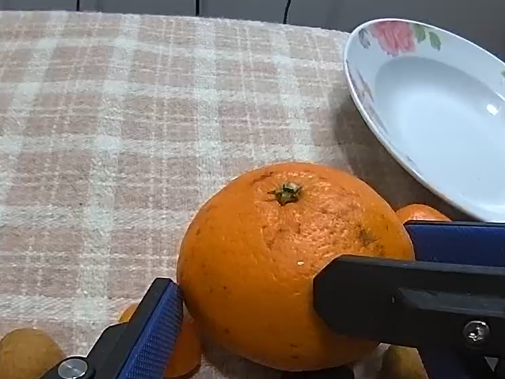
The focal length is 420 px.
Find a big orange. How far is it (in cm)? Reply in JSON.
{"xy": [291, 265], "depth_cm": 10.0}
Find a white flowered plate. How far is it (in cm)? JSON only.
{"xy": [468, 126], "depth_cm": 25.8}
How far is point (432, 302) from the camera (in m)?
0.072
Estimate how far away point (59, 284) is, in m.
0.130
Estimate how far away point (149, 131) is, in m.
0.187
